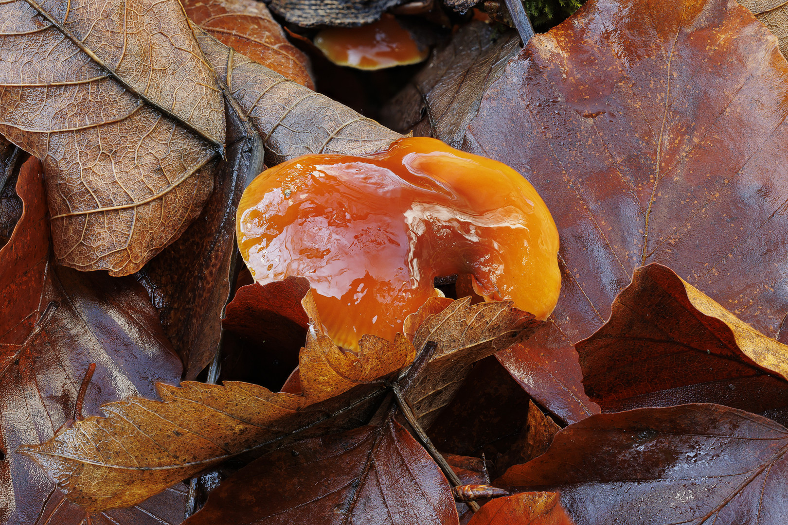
[request] Range to the twig @ (428, 443)? [centimetres]
[reply] 10.6
[request] I need to know which of the brown leaf @ (261, 411) and the orange mushroom cap @ (400, 232) is farther from the camera.
[reply] orange mushroom cap
[request] Less than 4 cm between the lens and the point at (710, 366)? Write 1 for yes and 0 for no.
[reply] 0
[request] Measure how far the twig @ (428, 443) and the brown leaf @ (261, 411) are from each other. [centimetres]
[reply] 2.6
[request] So how far away from us is the point at (678, 206) in this picture? [centimetres]
[reply] 13.2
[request] What is the distance between the orange mushroom cap @ (400, 232) and the point at (710, 366), measured point to point? [centimetres]
[reply] 5.2
[request] Along the viewing direction, how far away is the point at (736, 231)? [centimetres]
[reply] 12.7
